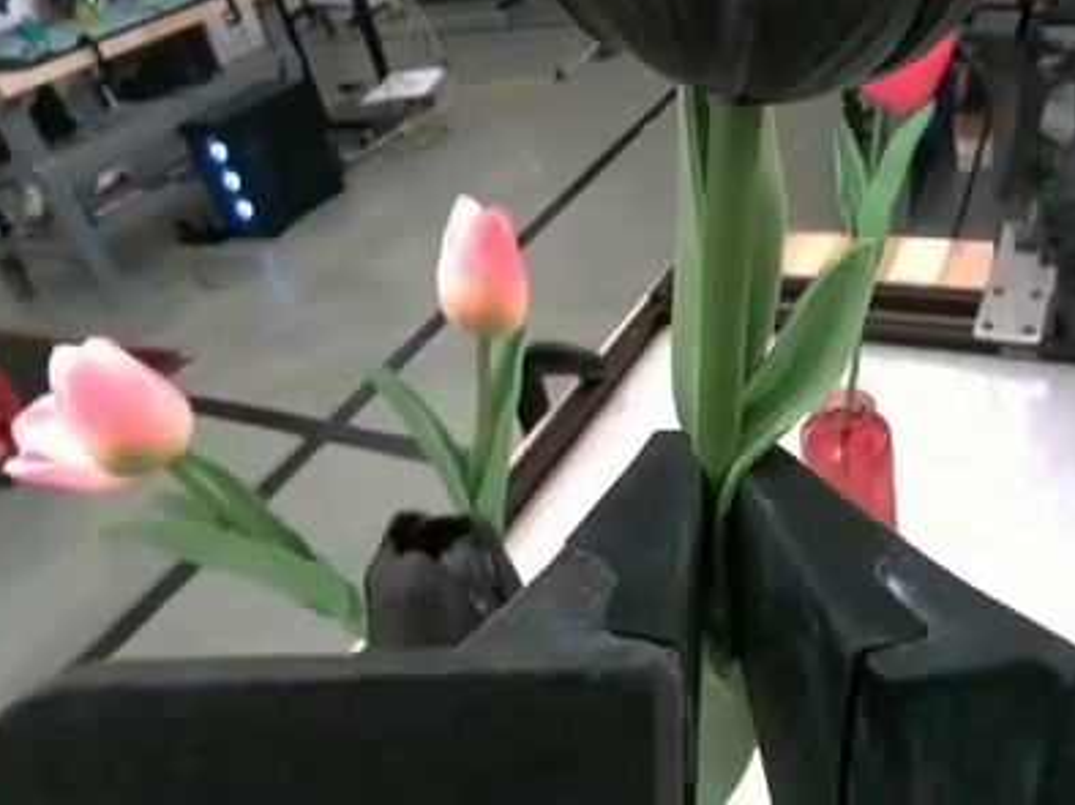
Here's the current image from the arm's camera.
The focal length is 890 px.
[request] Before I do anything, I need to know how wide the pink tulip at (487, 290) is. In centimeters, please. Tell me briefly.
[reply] Probably around 3 centimetres.
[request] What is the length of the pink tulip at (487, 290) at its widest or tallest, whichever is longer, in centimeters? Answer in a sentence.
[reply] It's 4 centimetres long.
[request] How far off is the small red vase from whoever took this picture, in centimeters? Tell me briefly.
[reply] About 48 centimetres from the camera.
